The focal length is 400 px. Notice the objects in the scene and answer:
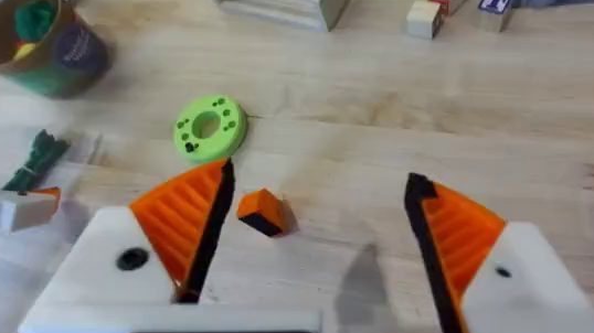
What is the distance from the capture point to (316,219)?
1.389ft

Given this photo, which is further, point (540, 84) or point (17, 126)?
point (17, 126)

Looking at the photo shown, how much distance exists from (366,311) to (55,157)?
0.456 m

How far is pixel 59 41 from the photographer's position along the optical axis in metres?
0.529

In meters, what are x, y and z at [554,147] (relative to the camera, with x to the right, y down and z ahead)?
(0.249, -0.019, 0.379)

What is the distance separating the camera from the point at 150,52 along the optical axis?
0.593 metres

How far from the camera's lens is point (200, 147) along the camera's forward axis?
477 millimetres

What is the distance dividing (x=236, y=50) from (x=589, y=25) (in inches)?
16.34

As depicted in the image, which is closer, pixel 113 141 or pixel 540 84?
pixel 540 84

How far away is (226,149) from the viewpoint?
47.2 centimetres

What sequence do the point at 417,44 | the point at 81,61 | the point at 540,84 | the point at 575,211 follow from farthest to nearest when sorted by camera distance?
the point at 81,61, the point at 417,44, the point at 540,84, the point at 575,211

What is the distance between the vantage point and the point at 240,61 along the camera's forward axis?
0.536m

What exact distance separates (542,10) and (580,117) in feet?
0.453

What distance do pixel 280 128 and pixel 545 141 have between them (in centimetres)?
27.9

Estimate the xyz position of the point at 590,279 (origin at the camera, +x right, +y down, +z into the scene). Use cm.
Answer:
(24.7, 9.5, 33.2)

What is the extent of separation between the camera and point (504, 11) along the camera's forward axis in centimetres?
41.6

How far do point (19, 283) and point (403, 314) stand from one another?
451mm

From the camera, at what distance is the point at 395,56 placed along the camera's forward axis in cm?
46.9

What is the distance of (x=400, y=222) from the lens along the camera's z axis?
1.301 ft

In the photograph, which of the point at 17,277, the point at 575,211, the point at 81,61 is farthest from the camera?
the point at 81,61

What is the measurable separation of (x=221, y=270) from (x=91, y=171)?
24.0 centimetres

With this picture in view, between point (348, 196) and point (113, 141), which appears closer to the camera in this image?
point (348, 196)

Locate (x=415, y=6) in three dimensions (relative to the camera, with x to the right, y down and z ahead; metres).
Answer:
(0.136, -0.184, 0.451)
